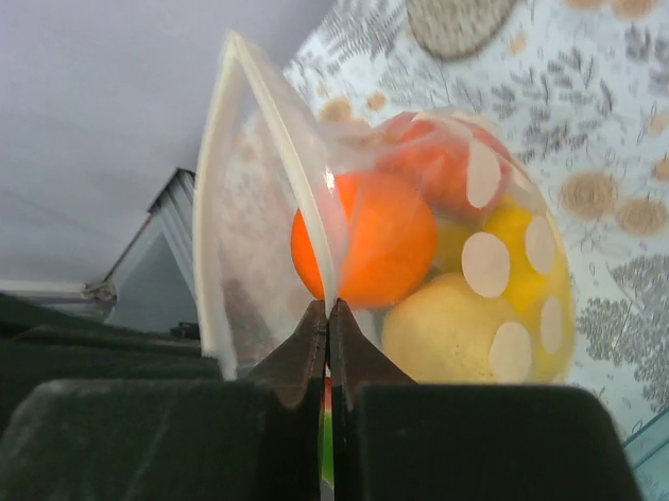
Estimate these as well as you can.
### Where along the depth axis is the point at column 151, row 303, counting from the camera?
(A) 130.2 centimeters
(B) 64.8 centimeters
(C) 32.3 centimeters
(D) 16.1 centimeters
B

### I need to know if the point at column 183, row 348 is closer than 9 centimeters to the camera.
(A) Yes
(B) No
B

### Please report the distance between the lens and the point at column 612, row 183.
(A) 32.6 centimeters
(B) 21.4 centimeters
A

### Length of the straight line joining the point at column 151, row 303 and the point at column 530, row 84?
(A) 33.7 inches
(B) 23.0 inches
B

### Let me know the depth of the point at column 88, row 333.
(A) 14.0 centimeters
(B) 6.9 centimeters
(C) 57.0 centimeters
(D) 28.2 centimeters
A

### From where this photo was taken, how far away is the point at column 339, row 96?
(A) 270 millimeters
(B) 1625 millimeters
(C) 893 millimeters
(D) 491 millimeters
D

